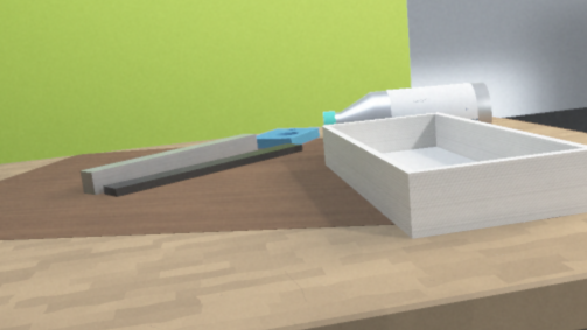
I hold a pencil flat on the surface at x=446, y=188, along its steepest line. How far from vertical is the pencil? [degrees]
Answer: 0 deg
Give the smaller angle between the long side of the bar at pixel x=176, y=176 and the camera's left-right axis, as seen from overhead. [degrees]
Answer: 42 deg
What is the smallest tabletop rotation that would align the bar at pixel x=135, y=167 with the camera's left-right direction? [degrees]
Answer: 48 deg
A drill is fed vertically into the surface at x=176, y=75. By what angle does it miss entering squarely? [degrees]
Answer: 90 deg
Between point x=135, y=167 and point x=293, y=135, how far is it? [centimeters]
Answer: 21.7 centimetres
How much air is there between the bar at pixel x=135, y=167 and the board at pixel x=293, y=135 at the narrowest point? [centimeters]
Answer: 1.9 centimetres
